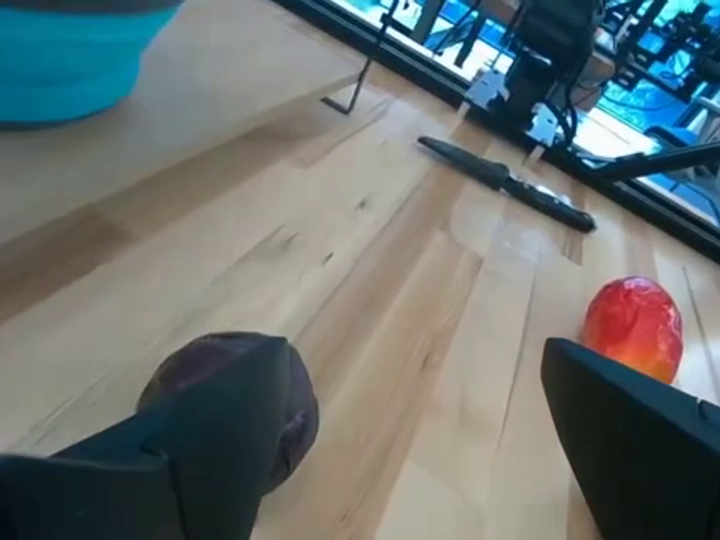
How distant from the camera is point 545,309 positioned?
366 mm

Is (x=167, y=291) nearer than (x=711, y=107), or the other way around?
(x=167, y=291)

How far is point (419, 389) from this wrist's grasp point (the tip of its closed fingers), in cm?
16.0

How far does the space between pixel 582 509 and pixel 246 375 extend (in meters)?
0.234

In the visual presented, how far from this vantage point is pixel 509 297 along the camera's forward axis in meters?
0.359

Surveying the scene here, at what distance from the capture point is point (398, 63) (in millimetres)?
637

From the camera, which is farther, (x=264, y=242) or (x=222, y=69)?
(x=222, y=69)

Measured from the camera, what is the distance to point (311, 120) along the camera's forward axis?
1.456 feet

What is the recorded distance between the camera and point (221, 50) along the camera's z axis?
1.209ft

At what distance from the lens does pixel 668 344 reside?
0.297 meters

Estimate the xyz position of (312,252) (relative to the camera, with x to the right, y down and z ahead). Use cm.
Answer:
(-3.0, -1.1, 31.1)

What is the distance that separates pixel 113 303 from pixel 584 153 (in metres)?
0.581

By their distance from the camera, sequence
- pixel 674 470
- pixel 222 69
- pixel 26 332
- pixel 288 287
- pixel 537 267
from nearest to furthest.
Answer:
pixel 674 470 < pixel 26 332 < pixel 288 287 < pixel 222 69 < pixel 537 267

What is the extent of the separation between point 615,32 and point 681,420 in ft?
7.898

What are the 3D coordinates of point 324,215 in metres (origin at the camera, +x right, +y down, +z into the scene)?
(-0.025, -0.039, 0.346)

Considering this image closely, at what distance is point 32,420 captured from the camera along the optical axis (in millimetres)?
182

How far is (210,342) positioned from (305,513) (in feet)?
0.257

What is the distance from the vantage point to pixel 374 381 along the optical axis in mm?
254

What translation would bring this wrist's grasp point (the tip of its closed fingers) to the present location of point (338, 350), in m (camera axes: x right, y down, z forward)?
(-0.026, 0.023, 0.153)

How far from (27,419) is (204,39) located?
0.978ft

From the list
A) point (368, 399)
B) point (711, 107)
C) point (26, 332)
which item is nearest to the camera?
point (26, 332)

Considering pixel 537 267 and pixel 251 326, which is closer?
pixel 251 326

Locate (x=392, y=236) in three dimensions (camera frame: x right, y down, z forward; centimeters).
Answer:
(2.4, -2.5, 35.9)

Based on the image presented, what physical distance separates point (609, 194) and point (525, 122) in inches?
5.54

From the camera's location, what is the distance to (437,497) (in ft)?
0.719

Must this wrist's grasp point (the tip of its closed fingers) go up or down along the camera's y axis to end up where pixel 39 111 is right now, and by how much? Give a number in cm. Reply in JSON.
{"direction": "up", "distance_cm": 8.8}

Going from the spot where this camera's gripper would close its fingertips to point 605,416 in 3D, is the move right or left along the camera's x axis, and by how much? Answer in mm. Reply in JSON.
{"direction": "right", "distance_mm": 27}
